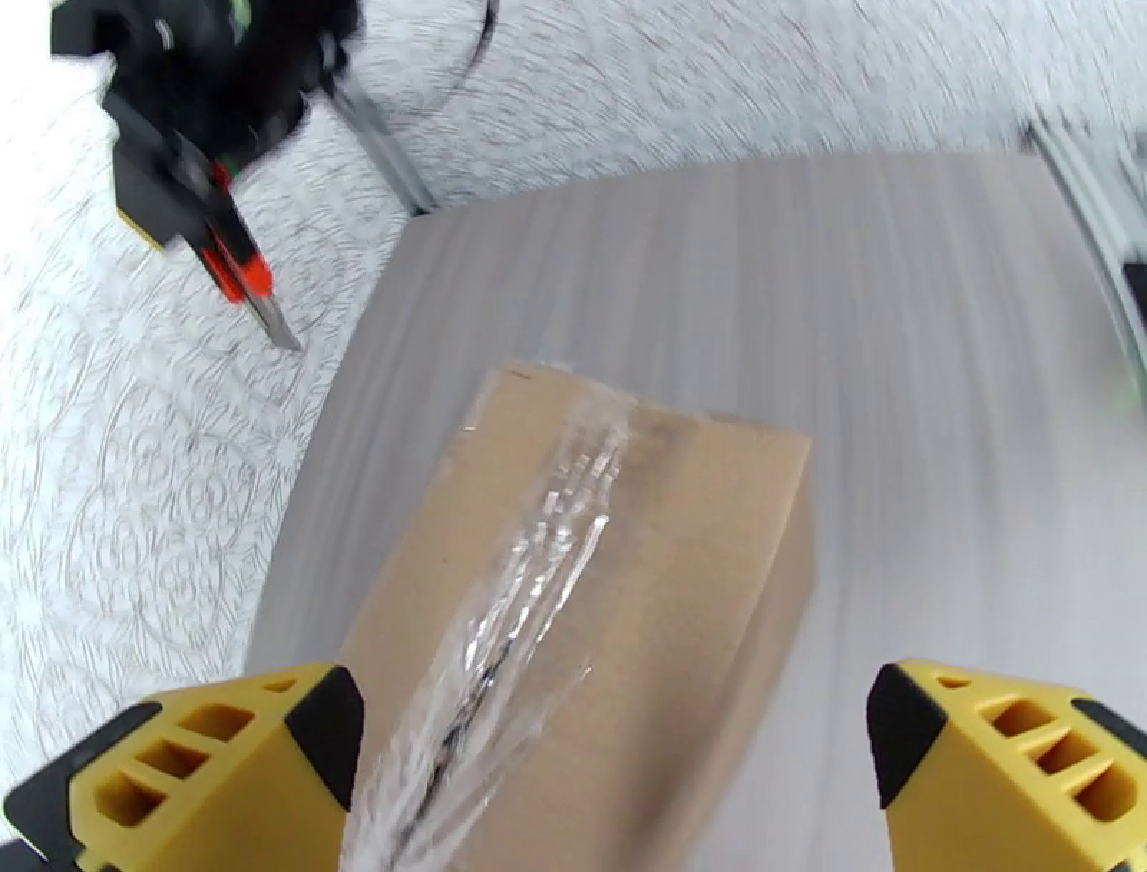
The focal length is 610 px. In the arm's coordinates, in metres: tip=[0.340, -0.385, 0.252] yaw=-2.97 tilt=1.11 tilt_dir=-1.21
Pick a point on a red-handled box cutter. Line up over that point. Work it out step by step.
Red-handled box cutter: at (234, 270)
Where the gripper would land: (765, 745)
Offset right in the picture ≈ -0.179 m
Offset up in the picture ≈ 0.172 m
Picture right, in the arm's axes = (cos(yaw), sin(yaw)) = (cos(-2.97), sin(-2.97)) = (-0.985, -0.171)
Picture up, in the arm's axes = (-sin(yaw), cos(yaw)) = (0.171, -0.985)
Move = offset right * picture right + offset up * picture up = -0.179 * (-0.985, -0.171) + 0.172 * (0.171, -0.985) = (0.206, -0.139) m
Target = tip + move = (0.340, -0.385) + (0.206, -0.139) = (0.546, -0.524) m
Length of the move = sqrt(0.206^2 + (-0.139)^2) = 0.249 m
Lined up already (within 0.02 m)? 0.249 >= 0.02, so no
